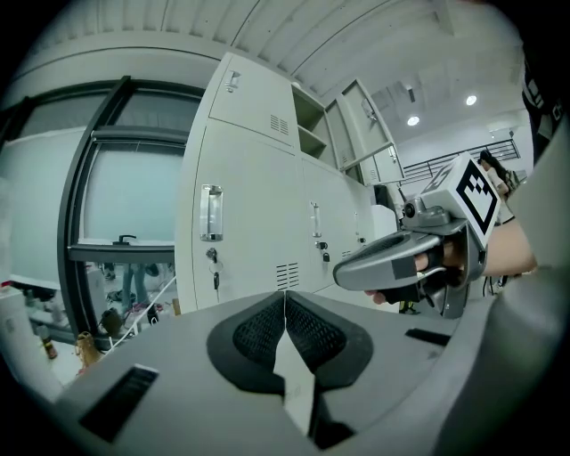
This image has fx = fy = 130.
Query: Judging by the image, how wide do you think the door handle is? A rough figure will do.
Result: Around 4 cm
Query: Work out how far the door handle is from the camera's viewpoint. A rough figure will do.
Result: Around 24 cm
